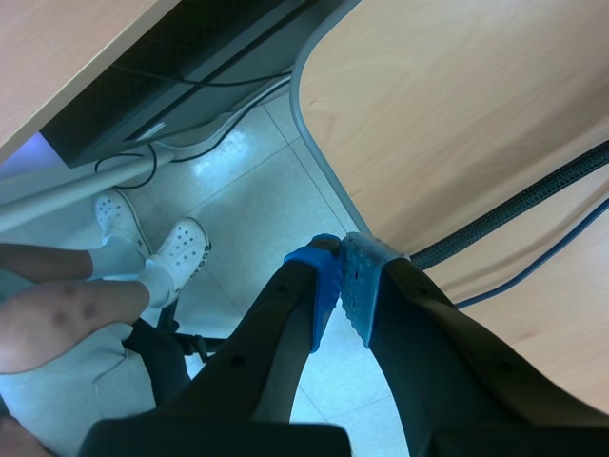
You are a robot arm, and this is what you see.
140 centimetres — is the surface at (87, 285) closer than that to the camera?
Yes
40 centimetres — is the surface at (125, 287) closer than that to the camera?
No
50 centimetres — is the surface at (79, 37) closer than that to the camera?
Yes
